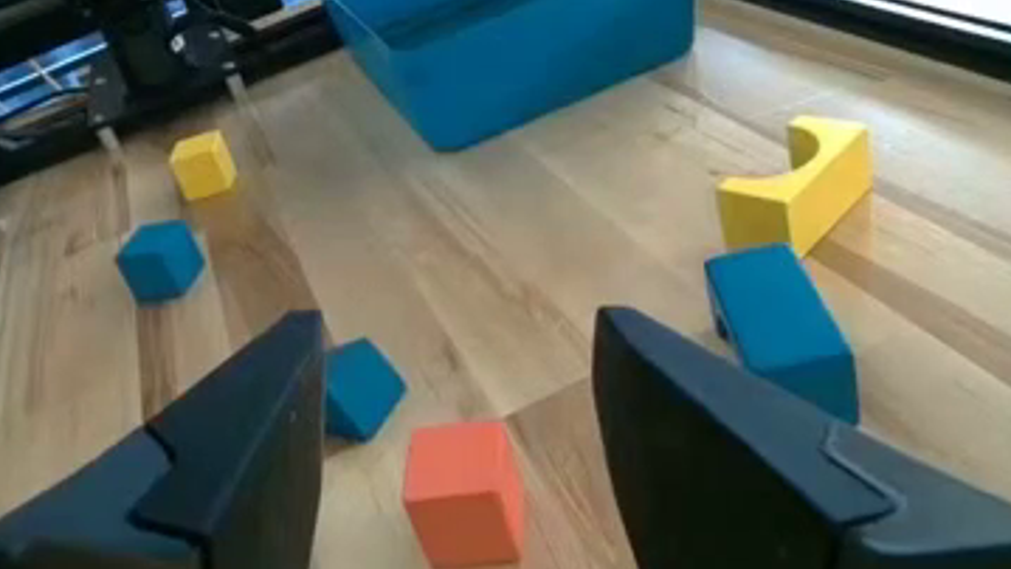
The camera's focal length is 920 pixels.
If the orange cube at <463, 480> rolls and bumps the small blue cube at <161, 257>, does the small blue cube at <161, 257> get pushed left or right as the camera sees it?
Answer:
left
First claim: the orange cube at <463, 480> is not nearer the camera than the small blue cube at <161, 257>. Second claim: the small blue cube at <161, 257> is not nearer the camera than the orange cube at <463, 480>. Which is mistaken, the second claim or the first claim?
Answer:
the first claim
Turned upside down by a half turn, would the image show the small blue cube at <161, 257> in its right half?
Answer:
yes
